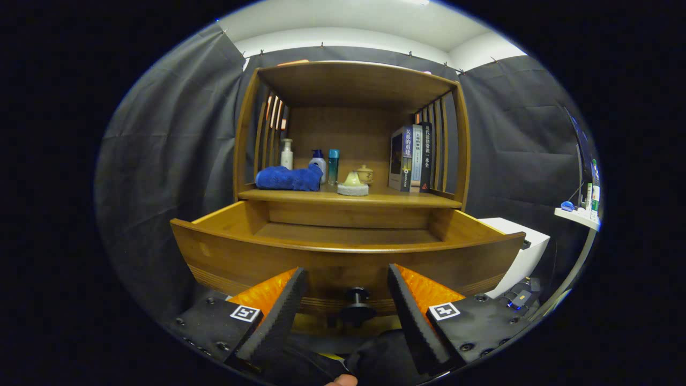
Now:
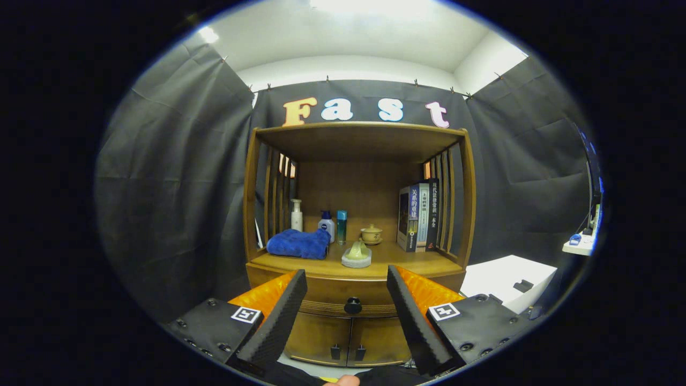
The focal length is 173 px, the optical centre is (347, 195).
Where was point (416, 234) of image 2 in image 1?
[410, 172]
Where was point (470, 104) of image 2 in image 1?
[462, 78]
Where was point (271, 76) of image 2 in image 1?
[266, 45]
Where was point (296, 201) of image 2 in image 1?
[287, 141]
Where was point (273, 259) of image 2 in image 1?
[263, 192]
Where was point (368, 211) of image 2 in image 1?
[359, 154]
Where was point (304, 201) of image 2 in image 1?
[295, 142]
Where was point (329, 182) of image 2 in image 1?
[321, 126]
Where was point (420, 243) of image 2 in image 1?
[414, 182]
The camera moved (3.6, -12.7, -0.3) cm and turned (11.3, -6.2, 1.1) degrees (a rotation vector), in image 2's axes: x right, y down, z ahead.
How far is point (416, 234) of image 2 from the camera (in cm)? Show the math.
Same point in image 1: (410, 172)
Lens distortion: too large to triangulate
Depth by eye ~ 51.3 cm
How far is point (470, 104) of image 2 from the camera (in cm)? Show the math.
Same point in image 1: (462, 78)
Lens distortion: too large to triangulate
Depth by eye ~ 110.4 cm
